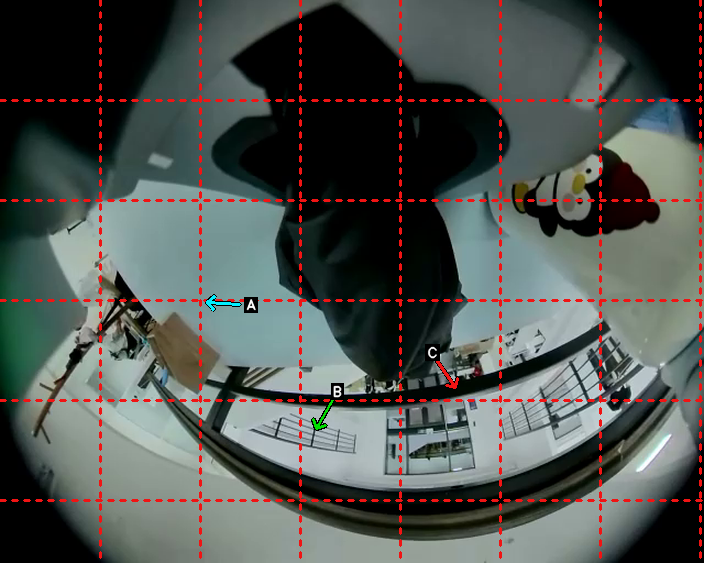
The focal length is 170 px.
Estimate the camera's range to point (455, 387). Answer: 250 mm
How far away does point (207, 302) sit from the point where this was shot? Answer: 214 mm
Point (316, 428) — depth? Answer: 4371 mm
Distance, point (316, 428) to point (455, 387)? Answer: 6285 mm
